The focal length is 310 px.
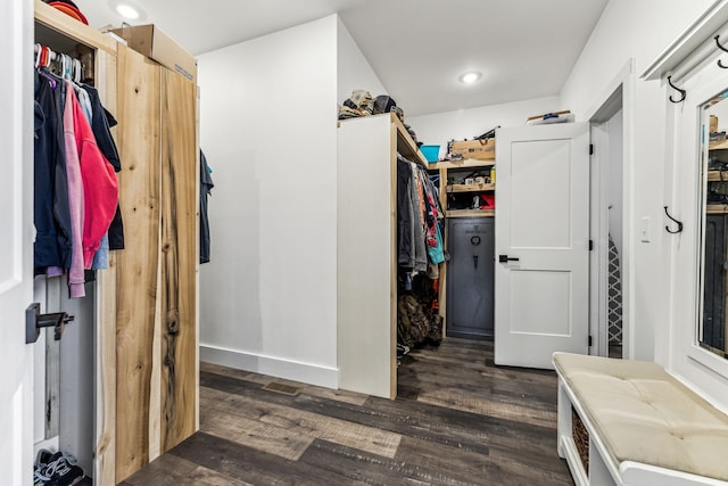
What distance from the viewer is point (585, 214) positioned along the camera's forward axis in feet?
7.93

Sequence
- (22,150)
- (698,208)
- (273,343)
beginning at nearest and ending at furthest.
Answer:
(22,150) → (698,208) → (273,343)

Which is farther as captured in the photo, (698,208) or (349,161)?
(349,161)

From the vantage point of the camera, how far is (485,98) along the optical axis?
3.44 metres

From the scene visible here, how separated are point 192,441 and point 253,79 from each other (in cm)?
245

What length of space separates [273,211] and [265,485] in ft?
5.46

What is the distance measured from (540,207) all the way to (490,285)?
38.5 inches

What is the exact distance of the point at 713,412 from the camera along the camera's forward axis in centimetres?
98

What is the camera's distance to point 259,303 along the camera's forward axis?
2410 millimetres

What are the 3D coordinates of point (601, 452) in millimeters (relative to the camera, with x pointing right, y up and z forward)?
(705, -623, 922)

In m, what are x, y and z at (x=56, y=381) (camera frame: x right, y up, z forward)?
(-1.25, -0.56, 1.25)

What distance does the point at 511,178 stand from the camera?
2.58 m

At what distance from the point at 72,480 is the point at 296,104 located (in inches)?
90.3

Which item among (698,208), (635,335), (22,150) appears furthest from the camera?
(635,335)

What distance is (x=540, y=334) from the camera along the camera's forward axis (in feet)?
8.29

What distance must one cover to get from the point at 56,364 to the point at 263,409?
1033mm

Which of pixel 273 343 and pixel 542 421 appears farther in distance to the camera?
pixel 273 343

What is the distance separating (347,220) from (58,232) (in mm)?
1407

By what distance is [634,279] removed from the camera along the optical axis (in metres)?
1.74

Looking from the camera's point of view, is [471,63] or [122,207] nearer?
[122,207]

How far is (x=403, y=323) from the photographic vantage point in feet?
9.38

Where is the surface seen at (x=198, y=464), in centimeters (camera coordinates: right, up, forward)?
(-76, -102, 143)

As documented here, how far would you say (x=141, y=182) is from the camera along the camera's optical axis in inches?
54.0
